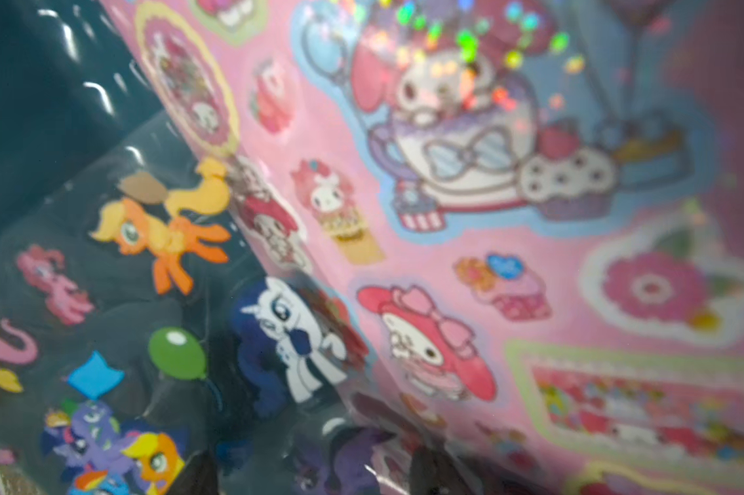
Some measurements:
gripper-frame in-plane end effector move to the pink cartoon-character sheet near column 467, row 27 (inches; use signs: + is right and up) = (+0.6, +3.3)
